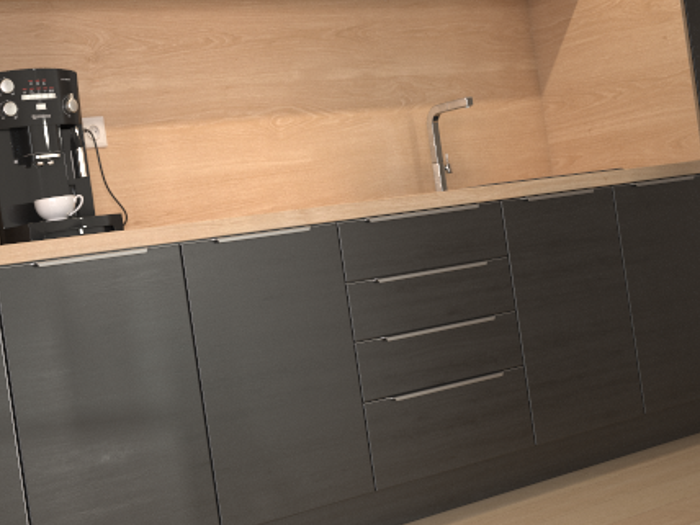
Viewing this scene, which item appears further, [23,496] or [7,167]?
[7,167]

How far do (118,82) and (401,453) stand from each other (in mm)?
1277

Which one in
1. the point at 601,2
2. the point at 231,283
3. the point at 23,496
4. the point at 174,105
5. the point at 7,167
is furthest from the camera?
the point at 601,2

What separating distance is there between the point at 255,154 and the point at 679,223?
1.36 m

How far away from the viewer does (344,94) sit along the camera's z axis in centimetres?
458

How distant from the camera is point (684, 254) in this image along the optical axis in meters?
4.68

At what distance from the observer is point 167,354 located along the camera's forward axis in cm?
331

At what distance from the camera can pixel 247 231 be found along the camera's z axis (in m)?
3.50

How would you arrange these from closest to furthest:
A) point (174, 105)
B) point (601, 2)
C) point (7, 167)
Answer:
1. point (7, 167)
2. point (174, 105)
3. point (601, 2)

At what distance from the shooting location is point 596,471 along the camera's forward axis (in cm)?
426

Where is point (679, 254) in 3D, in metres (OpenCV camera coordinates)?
(1.01, -0.02, 4.67)

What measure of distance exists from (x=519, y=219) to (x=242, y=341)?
1061mm

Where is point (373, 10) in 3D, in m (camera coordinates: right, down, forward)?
(0.07, -0.81, 4.70)

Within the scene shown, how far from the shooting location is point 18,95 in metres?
3.22

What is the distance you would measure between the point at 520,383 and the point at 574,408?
235 mm

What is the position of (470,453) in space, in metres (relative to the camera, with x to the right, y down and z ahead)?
(0.32, 0.51, 3.95)

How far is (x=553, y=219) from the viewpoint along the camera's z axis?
4.27 metres

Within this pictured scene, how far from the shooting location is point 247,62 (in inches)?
170

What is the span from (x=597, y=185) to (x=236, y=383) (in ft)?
4.90

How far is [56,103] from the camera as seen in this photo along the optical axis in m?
3.29

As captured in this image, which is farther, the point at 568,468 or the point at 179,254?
the point at 568,468

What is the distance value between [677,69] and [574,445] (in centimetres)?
131
